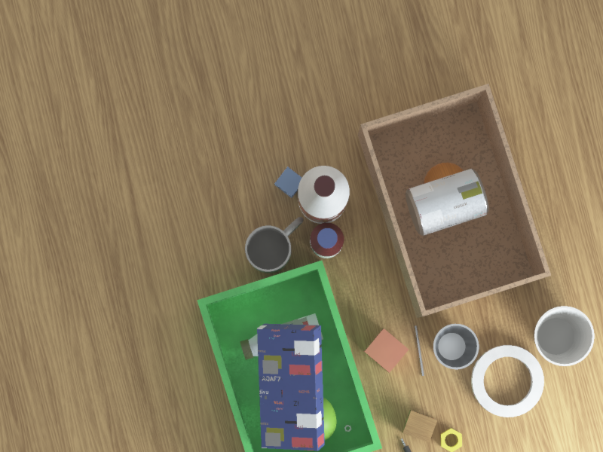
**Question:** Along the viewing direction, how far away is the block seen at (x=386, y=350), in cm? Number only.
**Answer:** 337

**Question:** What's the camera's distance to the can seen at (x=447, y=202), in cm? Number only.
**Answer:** 328

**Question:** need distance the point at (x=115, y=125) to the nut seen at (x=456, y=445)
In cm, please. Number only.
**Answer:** 73

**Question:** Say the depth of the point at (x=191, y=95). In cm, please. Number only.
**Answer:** 343

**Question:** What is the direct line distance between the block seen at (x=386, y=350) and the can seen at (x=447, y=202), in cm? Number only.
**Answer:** 26

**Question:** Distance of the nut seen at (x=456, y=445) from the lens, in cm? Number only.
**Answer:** 339

